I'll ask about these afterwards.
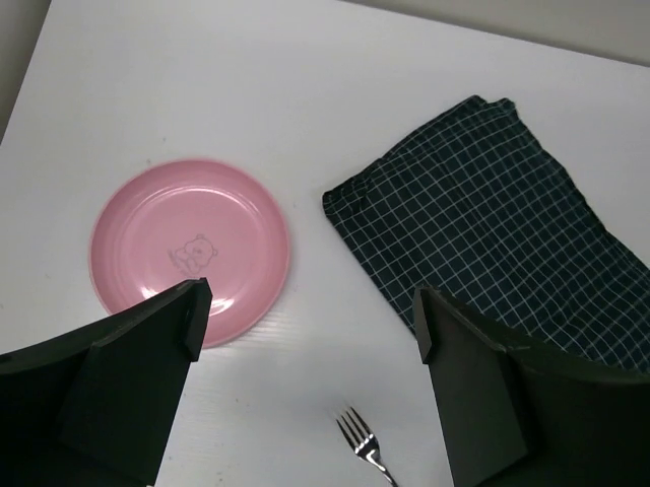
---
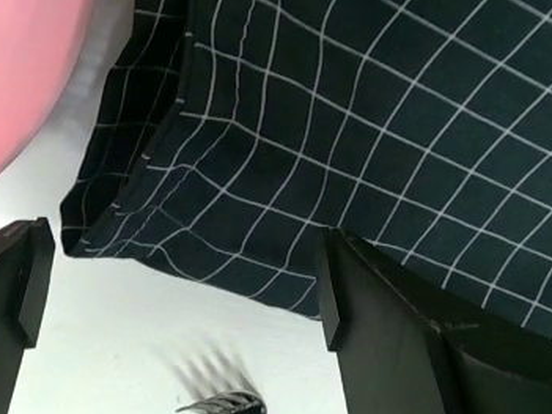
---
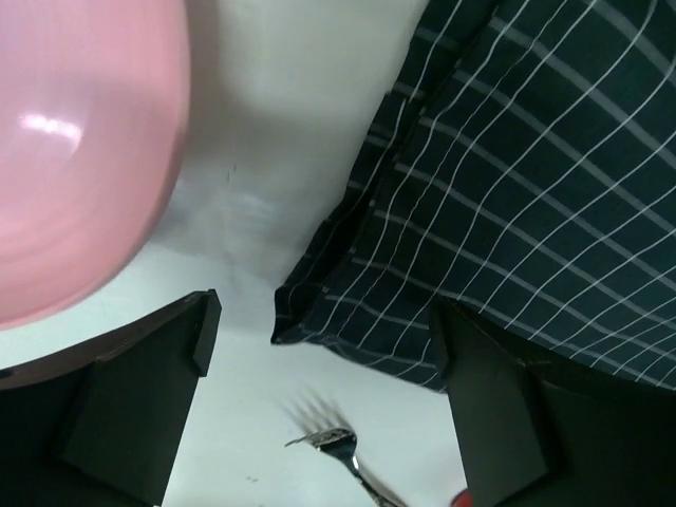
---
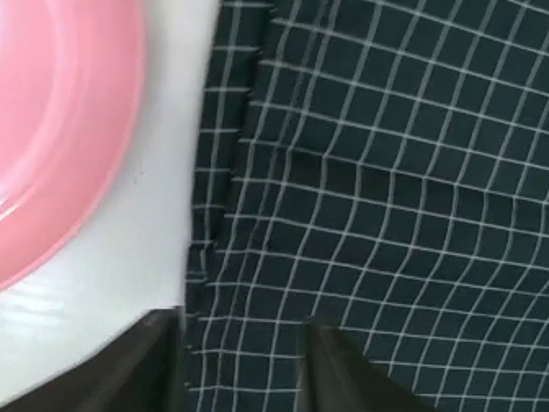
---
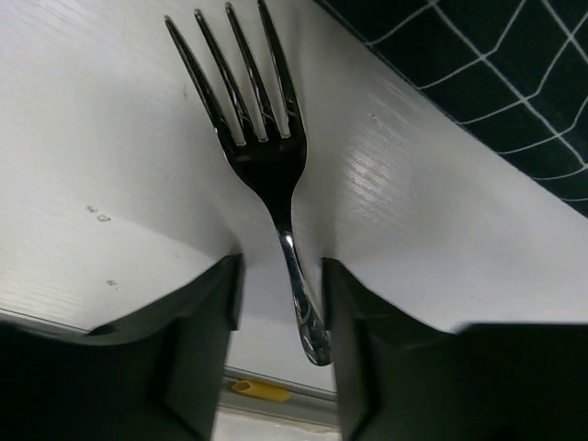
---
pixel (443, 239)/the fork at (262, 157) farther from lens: Pixel (443, 239).
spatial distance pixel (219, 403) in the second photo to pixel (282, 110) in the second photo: 15 cm.
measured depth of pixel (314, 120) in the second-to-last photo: 27 cm.
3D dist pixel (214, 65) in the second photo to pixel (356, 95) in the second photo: 4 cm.
